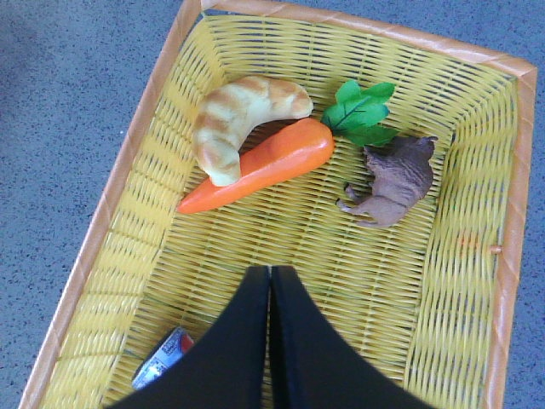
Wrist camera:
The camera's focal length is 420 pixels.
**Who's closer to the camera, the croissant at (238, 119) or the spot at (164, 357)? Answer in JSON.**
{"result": "spot at (164, 357)"}

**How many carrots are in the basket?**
There is one carrot in the basket.

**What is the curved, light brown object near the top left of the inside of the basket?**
A croissant

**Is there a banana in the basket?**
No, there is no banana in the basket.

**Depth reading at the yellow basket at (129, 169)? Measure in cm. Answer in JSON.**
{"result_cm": 30.7}

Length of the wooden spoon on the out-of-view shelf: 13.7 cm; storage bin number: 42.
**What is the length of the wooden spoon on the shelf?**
The wooden spoon is 13.7 cm long.

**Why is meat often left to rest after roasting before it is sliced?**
Resting helps the meat keep more of its juices when it is cut.

